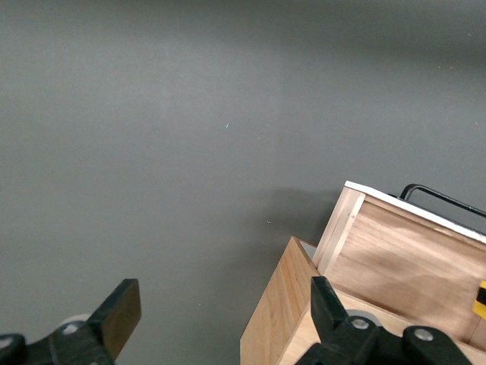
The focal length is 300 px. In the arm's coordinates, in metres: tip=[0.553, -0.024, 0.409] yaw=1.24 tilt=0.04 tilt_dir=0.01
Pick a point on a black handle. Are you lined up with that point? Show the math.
Black handle: pixel (411, 188)
Where the gripper would land: (237, 191)
Error right in the image ~ 0.256 m
Error up in the image ~ 0.021 m
Image right, in the arm's axes = (cos(yaw), sin(yaw)) = (cos(1.24), sin(1.24)) = (0.325, 0.946)
Image up, in the arm's axes = (-sin(yaw), cos(yaw)) = (-0.946, 0.325)
Move = error right * image right + error up * image up = 0.256 * (0.325, 0.946) + 0.021 * (-0.946, 0.325) = (0.063, 0.249) m
Target = tip + move = (0.553, -0.024) + (0.063, 0.249) = (0.616, 0.225) m
Length of the move = sqrt(0.063**2 + 0.249**2) = 0.257 m
Lined up (within 0.02 m)? 0.257 >= 0.02, so no
